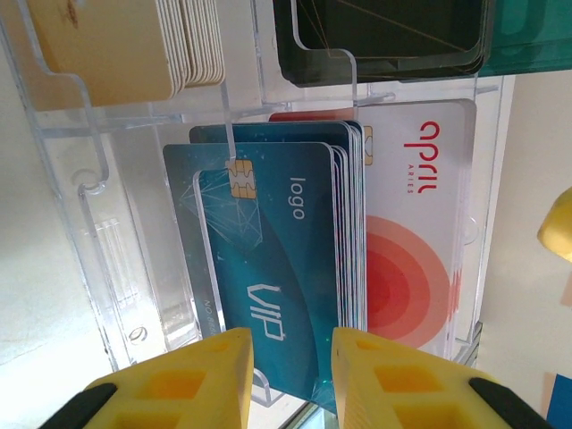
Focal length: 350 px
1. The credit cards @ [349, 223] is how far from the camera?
9.2 centimeters, roughly.
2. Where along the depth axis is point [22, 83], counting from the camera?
Point [22, 83] sits about 9.6 centimeters away.
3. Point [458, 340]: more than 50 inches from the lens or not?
no
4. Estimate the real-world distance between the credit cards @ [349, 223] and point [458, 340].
Close to 56.6 centimeters.
